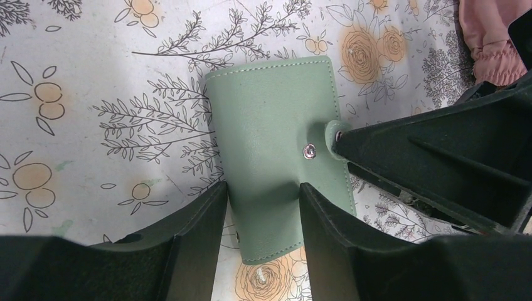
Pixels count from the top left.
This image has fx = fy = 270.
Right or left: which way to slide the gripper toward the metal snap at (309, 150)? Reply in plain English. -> For alignment with the metal snap at (309, 150), the direction of travel is right.
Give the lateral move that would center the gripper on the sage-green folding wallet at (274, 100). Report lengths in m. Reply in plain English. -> Seen from the wrist camera, the sage-green folding wallet is offset from the fingertips by 0.006 m right.
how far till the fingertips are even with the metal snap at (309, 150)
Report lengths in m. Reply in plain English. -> Depth-wise, along the approach, the metal snap at (309, 150) lies in front of the fingers by 0.019 m.
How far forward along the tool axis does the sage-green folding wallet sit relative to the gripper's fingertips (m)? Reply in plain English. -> The gripper's remaining advance to be level with the sage-green folding wallet is 0.033 m.
